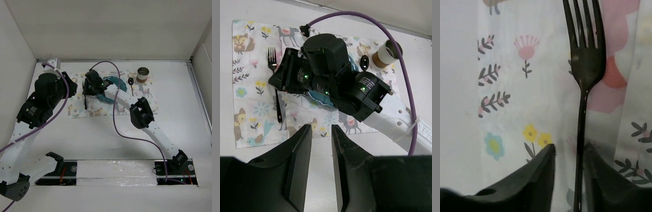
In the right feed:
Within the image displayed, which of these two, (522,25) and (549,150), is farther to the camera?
(522,25)

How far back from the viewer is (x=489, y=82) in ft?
0.647

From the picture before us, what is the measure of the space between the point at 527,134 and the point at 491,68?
0.201 ft

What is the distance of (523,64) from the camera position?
6.71 inches

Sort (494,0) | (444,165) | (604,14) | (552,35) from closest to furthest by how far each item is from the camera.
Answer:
(604,14) < (552,35) < (494,0) < (444,165)

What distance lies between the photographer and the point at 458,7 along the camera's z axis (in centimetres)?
20.6

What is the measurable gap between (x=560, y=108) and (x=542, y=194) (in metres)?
0.068

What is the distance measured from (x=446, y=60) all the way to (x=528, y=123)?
11.1 cm

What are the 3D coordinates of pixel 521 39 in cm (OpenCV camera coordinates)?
(-1.7, -4.6, 16.8)

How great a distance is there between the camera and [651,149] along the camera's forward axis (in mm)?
118

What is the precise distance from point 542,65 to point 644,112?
75 mm

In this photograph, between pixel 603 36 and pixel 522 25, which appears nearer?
pixel 603 36

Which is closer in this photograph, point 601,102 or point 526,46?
point 601,102

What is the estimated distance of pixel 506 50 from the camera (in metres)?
0.179

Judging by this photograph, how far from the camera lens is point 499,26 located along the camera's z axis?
18.0 cm

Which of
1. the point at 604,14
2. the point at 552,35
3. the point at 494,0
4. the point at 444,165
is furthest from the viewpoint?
the point at 444,165

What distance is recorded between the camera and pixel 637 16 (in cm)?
11.5

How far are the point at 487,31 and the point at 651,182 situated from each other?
160 millimetres

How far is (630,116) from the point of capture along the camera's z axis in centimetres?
12.4

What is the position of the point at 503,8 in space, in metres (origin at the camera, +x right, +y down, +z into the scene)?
(-0.030, -0.070, 0.174)

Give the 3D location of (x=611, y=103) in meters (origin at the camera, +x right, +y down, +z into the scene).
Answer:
(0.039, -0.002, 0.131)

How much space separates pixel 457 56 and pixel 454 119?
63 millimetres

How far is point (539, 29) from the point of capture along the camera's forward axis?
15.6 centimetres
